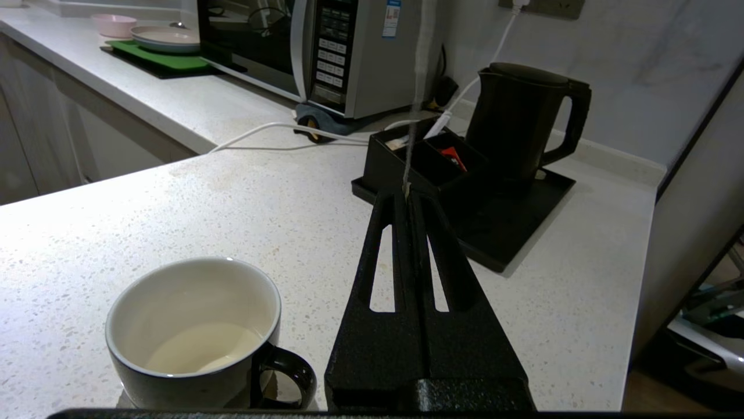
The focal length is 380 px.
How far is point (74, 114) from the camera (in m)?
1.043
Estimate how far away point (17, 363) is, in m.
0.271
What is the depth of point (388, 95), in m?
0.802
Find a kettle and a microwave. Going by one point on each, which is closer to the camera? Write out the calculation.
Kettle: pixel (523, 91), depth ≈ 53.8 cm
Microwave: pixel (324, 51), depth ≈ 69.1 cm
Compare the depths: 53.8 < 69.1
Closer to the camera: kettle
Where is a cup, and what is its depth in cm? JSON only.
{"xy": [192, 322], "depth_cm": 26.2}
